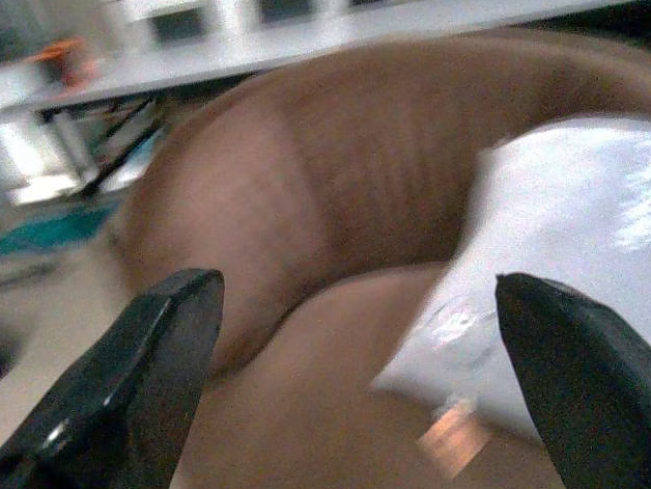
Looking through the camera, the pillow at x=574, y=298 is about 8 centimeters away.
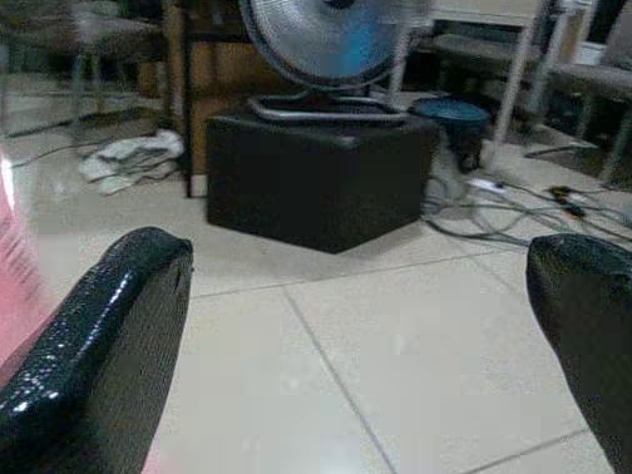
Looking through the camera, point x=369, y=368 is about 95 centimeters away.
